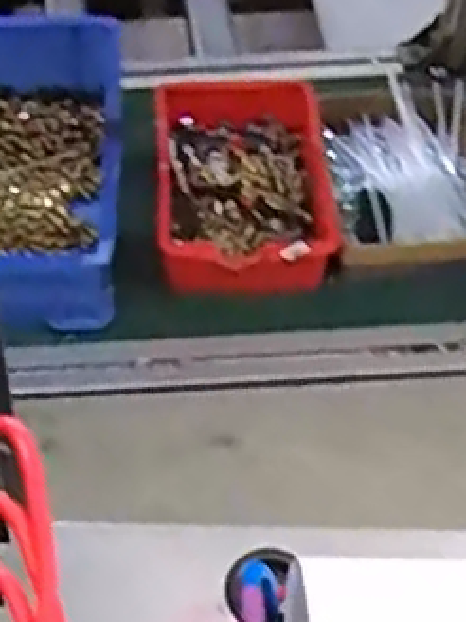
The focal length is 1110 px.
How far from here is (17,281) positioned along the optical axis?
77.4 cm

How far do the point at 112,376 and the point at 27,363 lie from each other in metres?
0.066

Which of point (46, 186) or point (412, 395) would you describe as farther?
point (46, 186)

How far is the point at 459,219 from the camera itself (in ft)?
3.037

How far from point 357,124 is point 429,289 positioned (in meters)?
0.180

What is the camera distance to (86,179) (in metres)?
0.933

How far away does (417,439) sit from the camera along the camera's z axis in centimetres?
80.7

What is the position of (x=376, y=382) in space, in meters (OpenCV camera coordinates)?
(0.104, 0.052, 0.831)

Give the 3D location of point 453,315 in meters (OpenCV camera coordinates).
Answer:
(0.168, 0.003, 0.874)

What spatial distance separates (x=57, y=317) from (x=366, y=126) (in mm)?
331

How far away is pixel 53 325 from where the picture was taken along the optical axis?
82.4 cm

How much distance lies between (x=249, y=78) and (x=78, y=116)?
15.4cm

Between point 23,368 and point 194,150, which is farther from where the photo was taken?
point 194,150

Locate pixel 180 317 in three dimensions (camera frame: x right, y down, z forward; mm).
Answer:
(-41, 5, 869)

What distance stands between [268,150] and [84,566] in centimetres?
61.2

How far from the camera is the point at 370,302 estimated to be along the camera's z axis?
2.864 ft

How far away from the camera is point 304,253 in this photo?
82.8 centimetres

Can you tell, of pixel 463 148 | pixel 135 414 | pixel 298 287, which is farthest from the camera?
pixel 463 148

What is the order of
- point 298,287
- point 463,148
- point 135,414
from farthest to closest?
point 463,148, point 298,287, point 135,414

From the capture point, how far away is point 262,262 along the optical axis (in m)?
0.822

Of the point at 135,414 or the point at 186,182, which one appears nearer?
the point at 135,414

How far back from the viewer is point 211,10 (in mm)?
1233

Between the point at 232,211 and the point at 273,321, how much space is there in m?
0.097
